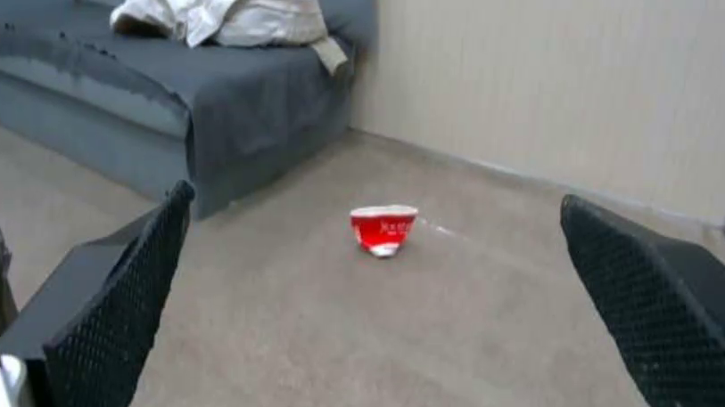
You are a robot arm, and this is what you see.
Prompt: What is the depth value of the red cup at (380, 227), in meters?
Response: 1.017

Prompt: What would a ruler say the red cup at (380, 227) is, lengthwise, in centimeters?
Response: 12.8

